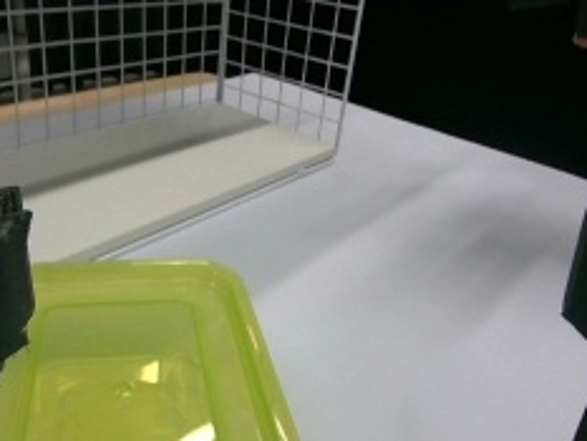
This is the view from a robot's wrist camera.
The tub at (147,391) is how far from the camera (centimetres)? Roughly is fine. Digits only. 24
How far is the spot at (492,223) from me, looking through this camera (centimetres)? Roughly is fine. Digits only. 46
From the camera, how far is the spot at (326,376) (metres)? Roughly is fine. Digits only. 0.28
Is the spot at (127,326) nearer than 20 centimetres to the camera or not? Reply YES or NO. NO
